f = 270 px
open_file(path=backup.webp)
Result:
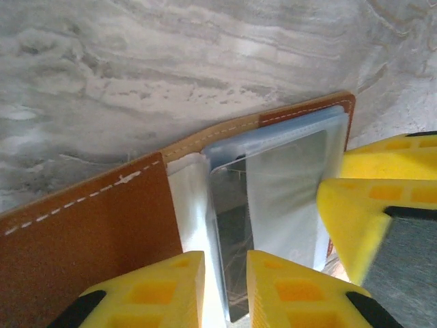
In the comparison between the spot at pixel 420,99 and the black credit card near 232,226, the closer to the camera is the black credit card near 232,226.
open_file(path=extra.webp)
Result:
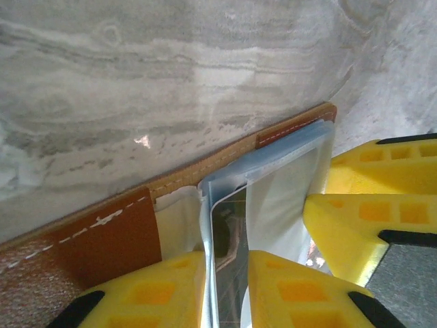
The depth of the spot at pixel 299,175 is 10.9 centimeters.
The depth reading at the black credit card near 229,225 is 8.8 centimeters.
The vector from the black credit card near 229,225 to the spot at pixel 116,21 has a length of 6.5 centimeters.
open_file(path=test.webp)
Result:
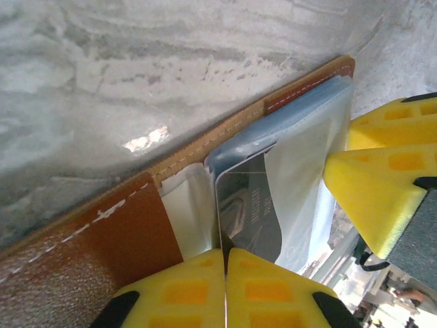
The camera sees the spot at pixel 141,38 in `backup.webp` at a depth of 7.1 centimeters.
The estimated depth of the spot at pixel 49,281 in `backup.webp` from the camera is 6.9 centimeters.
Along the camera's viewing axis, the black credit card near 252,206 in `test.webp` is 8.9 centimeters out.
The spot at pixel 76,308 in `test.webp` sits 6.1 centimeters from the camera.
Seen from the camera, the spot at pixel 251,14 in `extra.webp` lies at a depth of 7.2 centimeters.
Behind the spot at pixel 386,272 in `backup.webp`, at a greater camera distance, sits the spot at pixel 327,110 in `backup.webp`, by 2.5 centimeters.
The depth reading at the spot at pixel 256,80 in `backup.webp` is 9.7 centimeters.
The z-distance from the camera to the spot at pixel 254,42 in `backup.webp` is 9.1 centimeters.
